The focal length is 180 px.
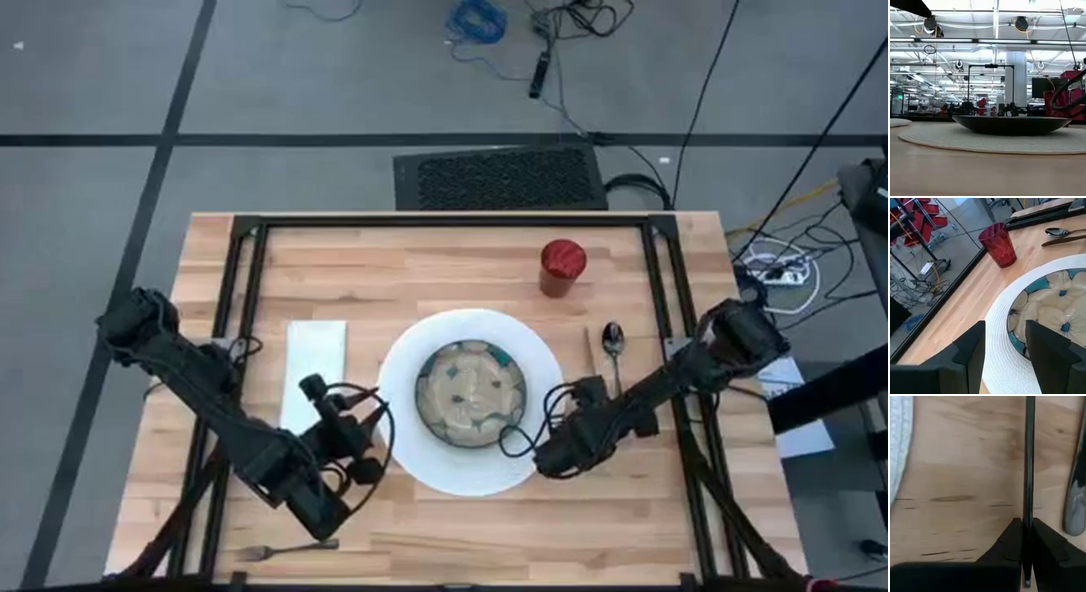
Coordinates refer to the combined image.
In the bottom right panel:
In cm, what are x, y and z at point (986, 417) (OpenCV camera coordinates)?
(-0.1, -4.4, 10.3)

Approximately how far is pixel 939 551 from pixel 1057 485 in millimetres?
86

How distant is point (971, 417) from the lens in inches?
3.97

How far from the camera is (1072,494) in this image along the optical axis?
0.118 m

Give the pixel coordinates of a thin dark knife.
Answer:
(1029, 456)

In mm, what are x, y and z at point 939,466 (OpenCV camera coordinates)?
(-26, -15, 99)

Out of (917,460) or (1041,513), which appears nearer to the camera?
(917,460)

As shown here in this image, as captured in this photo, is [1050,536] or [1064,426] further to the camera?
[1064,426]

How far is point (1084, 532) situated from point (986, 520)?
3.06 inches

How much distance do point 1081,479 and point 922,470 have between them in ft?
0.336

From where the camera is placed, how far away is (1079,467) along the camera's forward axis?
11.7 centimetres

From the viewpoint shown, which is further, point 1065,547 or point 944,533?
point 944,533

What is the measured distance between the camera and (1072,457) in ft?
0.387

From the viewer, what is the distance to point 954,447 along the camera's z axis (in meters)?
0.100

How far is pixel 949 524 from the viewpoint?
103 mm

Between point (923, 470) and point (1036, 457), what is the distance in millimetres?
68

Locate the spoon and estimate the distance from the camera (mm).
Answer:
(1078, 485), 118 mm

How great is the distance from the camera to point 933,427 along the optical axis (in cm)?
9.7

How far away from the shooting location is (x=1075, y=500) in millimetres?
119
